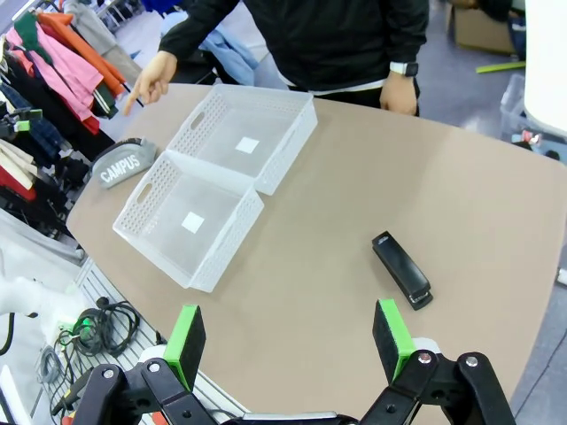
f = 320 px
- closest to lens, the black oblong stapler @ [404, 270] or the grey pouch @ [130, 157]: black oblong stapler
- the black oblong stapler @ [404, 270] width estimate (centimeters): 3.4
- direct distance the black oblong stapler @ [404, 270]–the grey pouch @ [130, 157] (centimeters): 72.8
